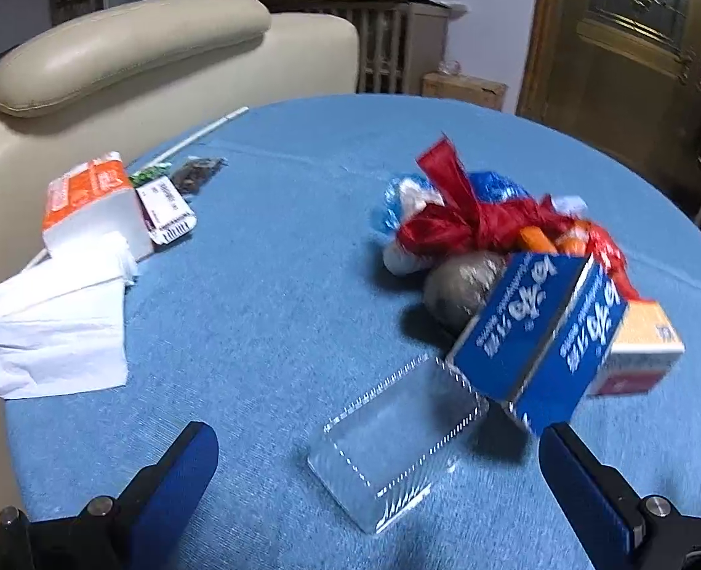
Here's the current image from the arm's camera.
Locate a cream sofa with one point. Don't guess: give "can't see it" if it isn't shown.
131,55

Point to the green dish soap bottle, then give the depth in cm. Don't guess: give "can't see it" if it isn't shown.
can't see it

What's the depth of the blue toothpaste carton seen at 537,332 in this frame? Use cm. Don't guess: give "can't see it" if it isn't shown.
16.9

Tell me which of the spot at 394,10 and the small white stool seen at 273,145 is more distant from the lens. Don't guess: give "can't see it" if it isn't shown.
can't see it

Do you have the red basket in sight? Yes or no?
No

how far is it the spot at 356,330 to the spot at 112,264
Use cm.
19.9

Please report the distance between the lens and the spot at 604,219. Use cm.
37.4

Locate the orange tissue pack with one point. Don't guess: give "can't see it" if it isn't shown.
91,203

